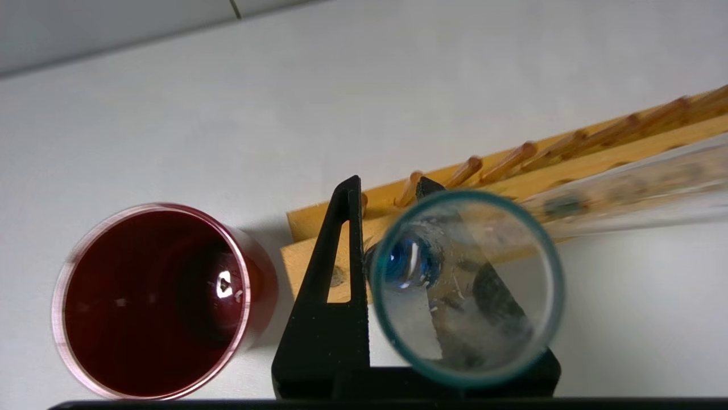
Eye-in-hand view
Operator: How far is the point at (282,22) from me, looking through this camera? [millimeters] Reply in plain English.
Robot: The distance between the lens and the point at (282,22) is 276 millimeters.
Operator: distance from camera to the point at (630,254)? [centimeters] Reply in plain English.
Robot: The point at (630,254) is at a depth of 24.8 centimeters.
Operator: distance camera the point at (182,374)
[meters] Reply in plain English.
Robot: The camera sees the point at (182,374) at a depth of 0.171 meters.
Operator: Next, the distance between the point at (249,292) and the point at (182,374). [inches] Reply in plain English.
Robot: The estimated distance from the point at (182,374) to the point at (249,292) is 2.5 inches.
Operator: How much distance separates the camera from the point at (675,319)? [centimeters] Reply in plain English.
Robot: From where the picture was taken, the point at (675,319) is about 24.1 centimeters away.
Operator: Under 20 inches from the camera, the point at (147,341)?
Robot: Yep.
